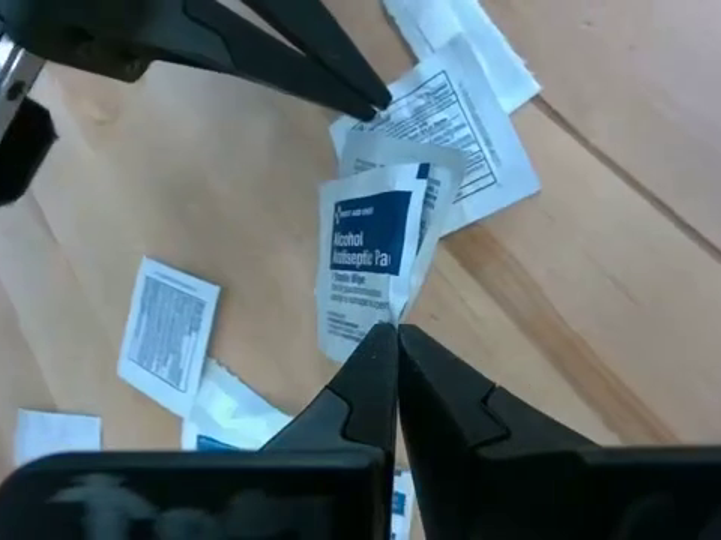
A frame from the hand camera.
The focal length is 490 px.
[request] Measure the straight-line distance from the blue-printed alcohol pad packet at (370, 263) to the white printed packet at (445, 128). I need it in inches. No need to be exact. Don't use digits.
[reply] Two inches
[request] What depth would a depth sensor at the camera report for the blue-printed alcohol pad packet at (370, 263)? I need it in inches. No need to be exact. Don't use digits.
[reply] Five inches
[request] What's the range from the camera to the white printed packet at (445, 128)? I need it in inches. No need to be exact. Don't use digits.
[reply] Six inches
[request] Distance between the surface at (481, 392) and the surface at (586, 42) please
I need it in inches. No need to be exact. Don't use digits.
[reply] Four inches
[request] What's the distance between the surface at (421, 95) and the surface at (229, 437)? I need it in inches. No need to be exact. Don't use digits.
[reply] Five inches
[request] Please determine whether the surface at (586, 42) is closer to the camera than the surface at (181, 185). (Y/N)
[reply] Y
